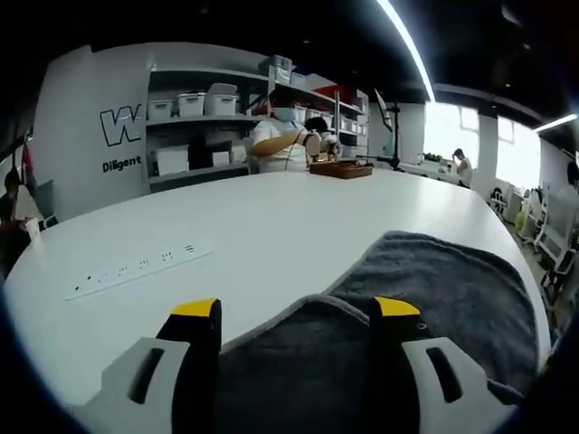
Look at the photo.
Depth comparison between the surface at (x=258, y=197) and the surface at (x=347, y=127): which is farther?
surface at (x=347, y=127)
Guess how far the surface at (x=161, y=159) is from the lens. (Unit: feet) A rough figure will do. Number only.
5
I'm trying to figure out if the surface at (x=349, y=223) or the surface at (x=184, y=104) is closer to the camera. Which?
surface at (x=349, y=223)
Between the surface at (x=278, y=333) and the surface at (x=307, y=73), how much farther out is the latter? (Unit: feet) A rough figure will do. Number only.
10
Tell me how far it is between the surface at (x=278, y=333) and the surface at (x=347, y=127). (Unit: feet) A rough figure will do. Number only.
13
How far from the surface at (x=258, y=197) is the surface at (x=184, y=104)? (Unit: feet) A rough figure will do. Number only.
5
